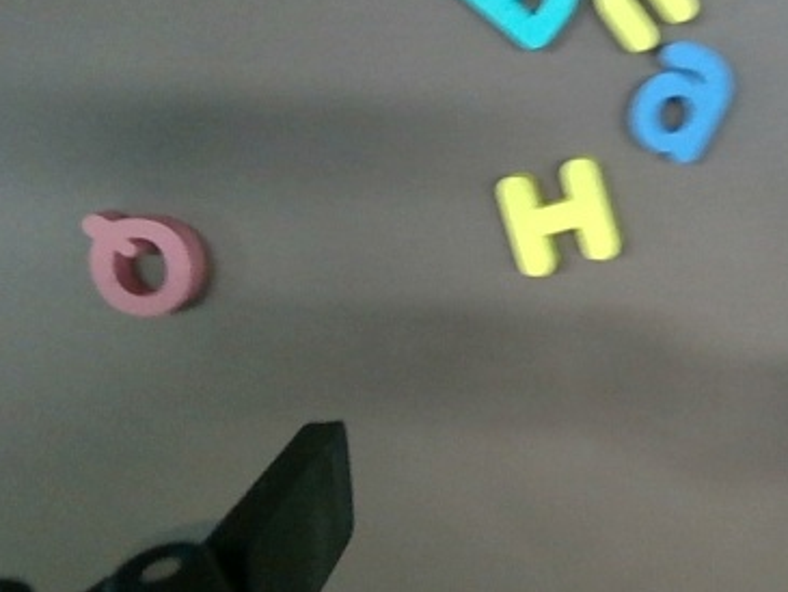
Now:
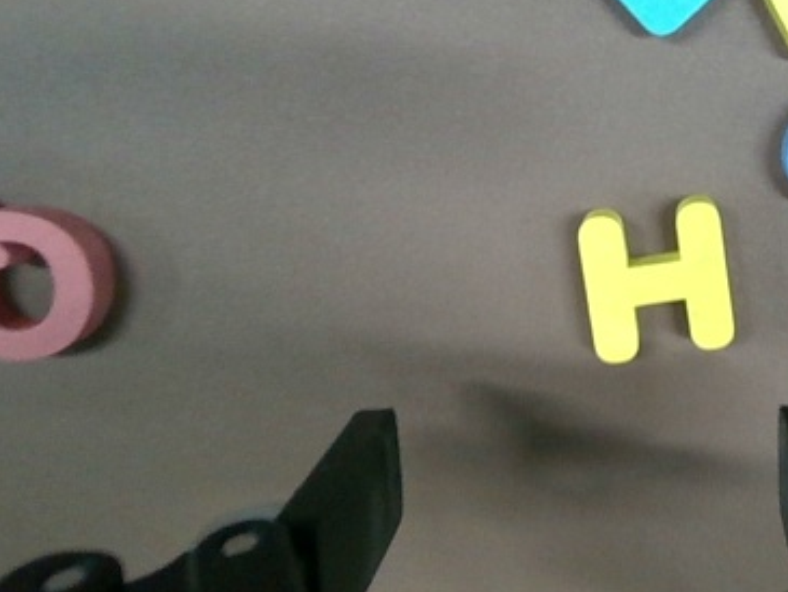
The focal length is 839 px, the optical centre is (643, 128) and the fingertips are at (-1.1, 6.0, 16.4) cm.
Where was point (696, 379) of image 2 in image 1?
[597, 281]
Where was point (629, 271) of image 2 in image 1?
[536, 211]
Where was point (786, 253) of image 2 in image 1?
[645, 187]
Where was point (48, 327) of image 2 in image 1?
[165, 293]
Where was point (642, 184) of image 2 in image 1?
[537, 152]
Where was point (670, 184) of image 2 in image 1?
[557, 149]
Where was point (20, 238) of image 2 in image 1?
[142, 235]
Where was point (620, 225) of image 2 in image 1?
[525, 180]
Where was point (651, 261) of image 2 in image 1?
[551, 203]
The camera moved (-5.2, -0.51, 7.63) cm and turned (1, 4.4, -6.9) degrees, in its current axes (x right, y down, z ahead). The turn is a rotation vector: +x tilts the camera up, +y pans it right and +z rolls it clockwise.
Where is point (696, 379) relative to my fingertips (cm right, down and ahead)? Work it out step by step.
Match in image 1: (597, 281)
Lens distortion: small
With the camera's turn undone = (597, 281) rotated by (-1, -4.4, 6.9) degrees = (513, 287)
Disparity in x = 513 - 696 = -183 px
Pixels from centre = 513 - 643 = -130 px
Depth = (focal length · move right - pixels from centre · move ahead) / disparity = (839 · (-5.2) - (-130) · 7.63) / (-183) = (-4362.8 - (-991.9)) / (-183) = -3370.9 / (-183) = 18.4 cm
Right of the camera = (x - centre x) · depth / focal length = (696 - 643) · 18.4 / 839 = 1.2 cm
Down from the camera = (y - centre y) · depth / focal length = (379 - 128) · 18.4 / 839 = 5.5 cm
Offset = (right, down, depth) - fingertips = (1.2, 5.5, 18.4) - (-1.1, 6.0, 16.4) = (2.3, -0.5, 2.0) cm
Between the fingers? no
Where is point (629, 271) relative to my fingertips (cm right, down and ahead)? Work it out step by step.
Match in image 1: (536, 211)
Lens distortion: small
With the camera's turn undone = (536, 211) rotated by (-1, -4.4, 6.9) degrees = (459, 209)
Disparity in x = 459 - 629 = -170 px
Pixels from centre = 459 - 643 = -184 px
Depth = (focal length · move right - pixels from centre · move ahead) / disparity = (839 · (-5.2) - (-184) · 7.63) / (-170) = (-4362.8 - (-1403.92)) / (-170) = -2958.88 / (-170) = 17.4 cm
Right of the camera = (x - centre x) · depth / focal length = (629 - 643) · 17.4 / 839 = -0.3 cm
Down from the camera = (y - centre y) · depth / focal length = (271 - 128) · 17.4 / 839 = 3.0 cm
Offset = (right, down, depth) - fingertips = (-0.3, 3.0, 17.4) - (-1.1, 6.0, 16.4) = (0.8, -3.0, 1.0) cm
Between the fingers? no
